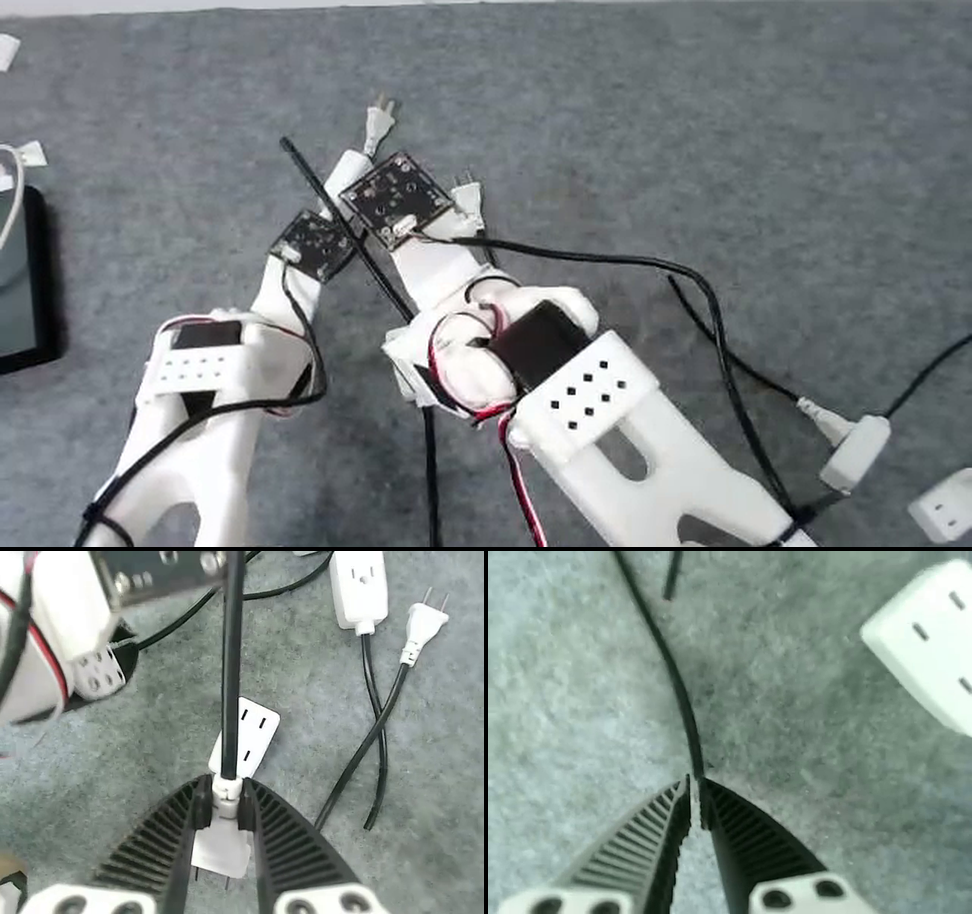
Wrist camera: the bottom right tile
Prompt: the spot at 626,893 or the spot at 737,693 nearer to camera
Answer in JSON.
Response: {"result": "spot at 626,893"}

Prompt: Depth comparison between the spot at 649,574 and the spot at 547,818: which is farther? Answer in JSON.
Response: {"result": "spot at 547,818"}

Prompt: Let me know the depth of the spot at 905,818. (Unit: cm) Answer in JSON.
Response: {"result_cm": 12.0}

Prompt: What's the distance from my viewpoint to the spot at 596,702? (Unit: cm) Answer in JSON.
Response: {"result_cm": 12.8}

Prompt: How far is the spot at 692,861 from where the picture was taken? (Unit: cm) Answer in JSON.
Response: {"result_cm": 13.3}

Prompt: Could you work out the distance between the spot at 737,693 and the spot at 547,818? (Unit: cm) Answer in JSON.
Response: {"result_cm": 9.2}

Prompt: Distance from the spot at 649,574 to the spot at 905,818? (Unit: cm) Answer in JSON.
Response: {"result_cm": 12.1}

